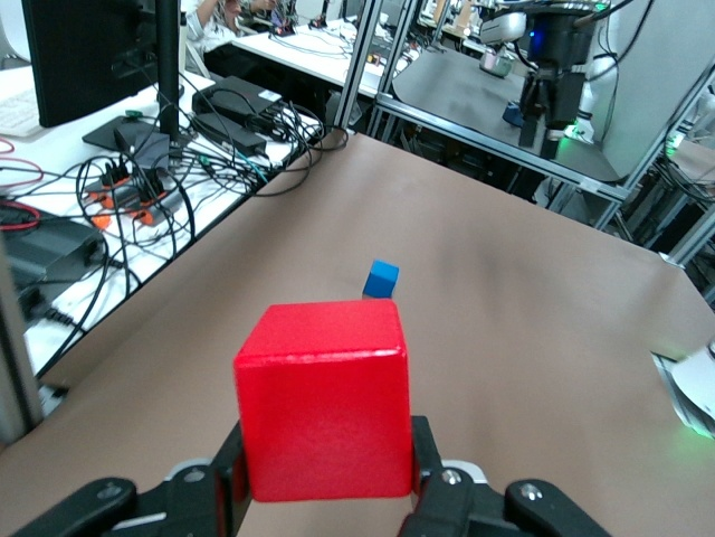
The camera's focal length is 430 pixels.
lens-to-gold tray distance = gold tray not visible
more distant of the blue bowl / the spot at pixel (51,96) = can't see any blue bowl
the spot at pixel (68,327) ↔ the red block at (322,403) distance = 0.58 metres
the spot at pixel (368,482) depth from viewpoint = 0.13 metres
